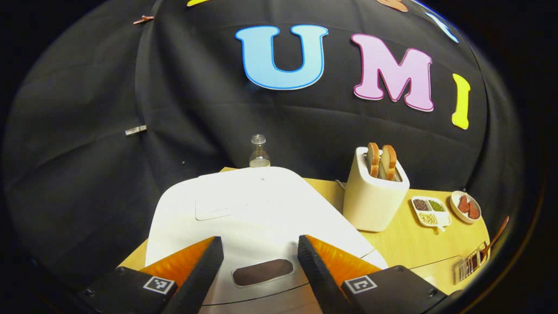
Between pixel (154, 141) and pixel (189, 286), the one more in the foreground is pixel (189, 286).
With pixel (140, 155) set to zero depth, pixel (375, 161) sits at -29.2 cm.
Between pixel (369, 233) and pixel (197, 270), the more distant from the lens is pixel (369, 233).
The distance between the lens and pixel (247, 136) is 63.4 cm.
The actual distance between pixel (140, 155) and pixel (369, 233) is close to 94.5 cm.
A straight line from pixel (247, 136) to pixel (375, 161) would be 45.0 cm long.
